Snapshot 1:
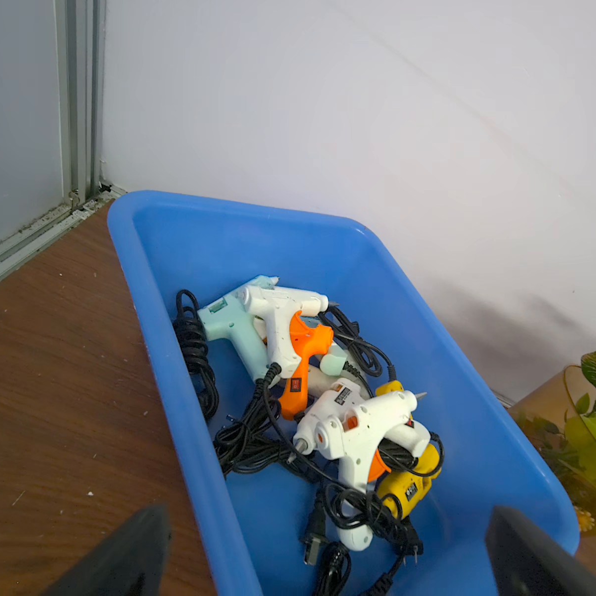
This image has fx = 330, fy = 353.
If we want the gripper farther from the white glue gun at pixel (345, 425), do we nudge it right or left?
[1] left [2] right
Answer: [1]
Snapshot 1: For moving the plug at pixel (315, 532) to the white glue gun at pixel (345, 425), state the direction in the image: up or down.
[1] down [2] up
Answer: [2]
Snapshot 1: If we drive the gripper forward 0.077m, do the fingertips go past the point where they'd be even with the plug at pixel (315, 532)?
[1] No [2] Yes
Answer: [1]
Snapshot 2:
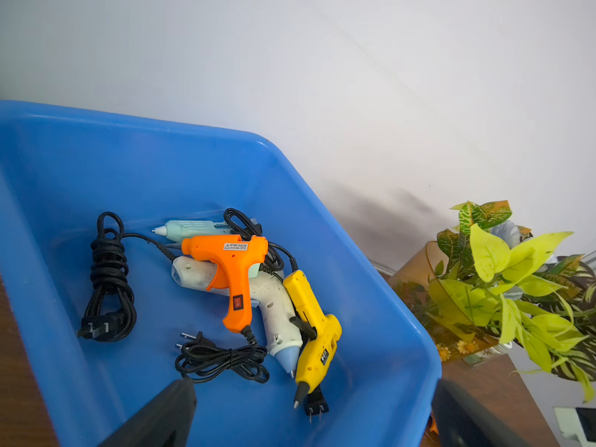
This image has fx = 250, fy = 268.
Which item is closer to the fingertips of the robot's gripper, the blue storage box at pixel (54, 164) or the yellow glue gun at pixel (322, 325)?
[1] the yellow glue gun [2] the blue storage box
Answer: [1]
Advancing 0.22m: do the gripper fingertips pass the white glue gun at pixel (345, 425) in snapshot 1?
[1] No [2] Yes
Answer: [2]
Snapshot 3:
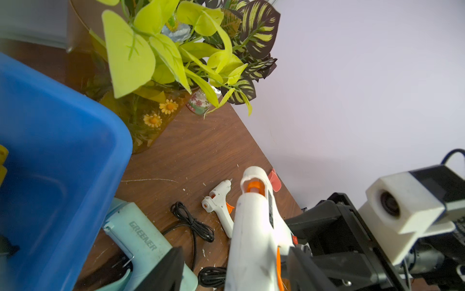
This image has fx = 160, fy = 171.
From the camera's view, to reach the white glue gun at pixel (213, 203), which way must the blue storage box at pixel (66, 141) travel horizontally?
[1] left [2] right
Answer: [2]
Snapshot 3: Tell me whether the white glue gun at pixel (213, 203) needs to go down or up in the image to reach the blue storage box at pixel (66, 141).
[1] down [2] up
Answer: [2]
